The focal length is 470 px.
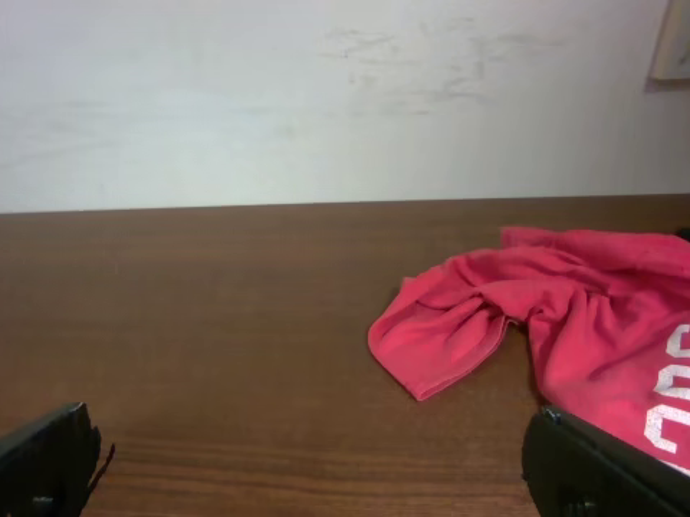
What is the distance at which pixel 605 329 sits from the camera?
1.158 ft

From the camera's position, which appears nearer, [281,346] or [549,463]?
[549,463]

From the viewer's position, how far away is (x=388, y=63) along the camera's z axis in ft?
1.776

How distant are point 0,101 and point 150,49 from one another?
8.55 inches

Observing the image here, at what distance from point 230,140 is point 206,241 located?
0.142 metres

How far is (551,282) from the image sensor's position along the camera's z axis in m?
0.385

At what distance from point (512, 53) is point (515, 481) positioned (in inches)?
17.70

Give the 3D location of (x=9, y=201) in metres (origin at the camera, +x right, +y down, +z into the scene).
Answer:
(-0.482, -0.082, 0.629)

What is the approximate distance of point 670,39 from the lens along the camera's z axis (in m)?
0.506

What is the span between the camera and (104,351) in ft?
1.222

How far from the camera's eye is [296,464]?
0.280m

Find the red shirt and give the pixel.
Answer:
(571, 310)

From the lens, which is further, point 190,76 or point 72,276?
point 190,76

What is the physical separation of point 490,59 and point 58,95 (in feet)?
1.723

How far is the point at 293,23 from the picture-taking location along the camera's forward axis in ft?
1.706

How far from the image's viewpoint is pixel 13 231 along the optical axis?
0.581 meters

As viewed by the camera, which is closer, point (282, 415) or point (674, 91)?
point (282, 415)

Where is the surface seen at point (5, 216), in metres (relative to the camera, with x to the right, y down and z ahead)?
(-0.490, -0.061, 0.631)
